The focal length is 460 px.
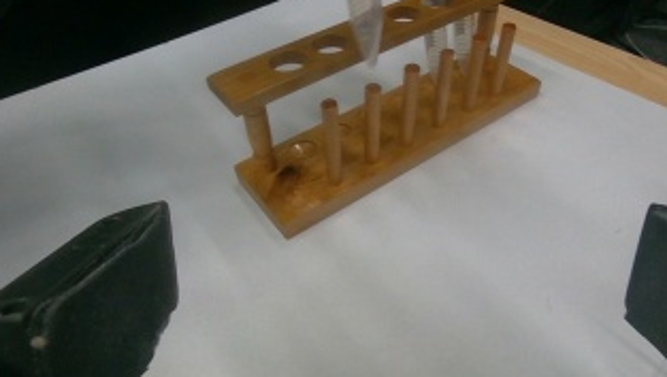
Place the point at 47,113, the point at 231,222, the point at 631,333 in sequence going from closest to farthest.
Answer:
the point at 631,333
the point at 231,222
the point at 47,113

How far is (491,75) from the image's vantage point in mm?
342

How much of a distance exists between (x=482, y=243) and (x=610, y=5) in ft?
5.164

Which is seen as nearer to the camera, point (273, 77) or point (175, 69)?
point (273, 77)

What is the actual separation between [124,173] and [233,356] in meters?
0.176

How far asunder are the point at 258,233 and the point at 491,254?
0.142 m

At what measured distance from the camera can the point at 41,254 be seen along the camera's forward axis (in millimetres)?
291

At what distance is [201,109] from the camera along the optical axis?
39.3 cm

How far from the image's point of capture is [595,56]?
0.446 metres

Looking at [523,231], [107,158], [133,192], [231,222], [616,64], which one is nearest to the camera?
[523,231]

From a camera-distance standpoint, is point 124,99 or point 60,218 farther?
point 124,99

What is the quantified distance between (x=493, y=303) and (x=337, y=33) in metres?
0.184

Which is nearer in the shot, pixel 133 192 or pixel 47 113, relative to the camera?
pixel 133 192

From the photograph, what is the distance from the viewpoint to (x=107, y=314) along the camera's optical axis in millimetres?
66

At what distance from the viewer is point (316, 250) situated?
27.9 cm

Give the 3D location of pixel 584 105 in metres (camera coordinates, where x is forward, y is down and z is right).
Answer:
(0.360, -0.066, 0.200)

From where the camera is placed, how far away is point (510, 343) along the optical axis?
0.228 m

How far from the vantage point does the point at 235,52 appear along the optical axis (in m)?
0.459

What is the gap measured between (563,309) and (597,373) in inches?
1.38

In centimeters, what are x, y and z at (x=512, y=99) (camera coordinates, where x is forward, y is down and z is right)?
(34.9, -6.8, 13.7)

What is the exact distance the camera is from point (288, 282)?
26.5 centimetres

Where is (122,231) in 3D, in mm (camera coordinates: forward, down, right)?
(74, 7, -33)

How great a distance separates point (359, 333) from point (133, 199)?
185mm
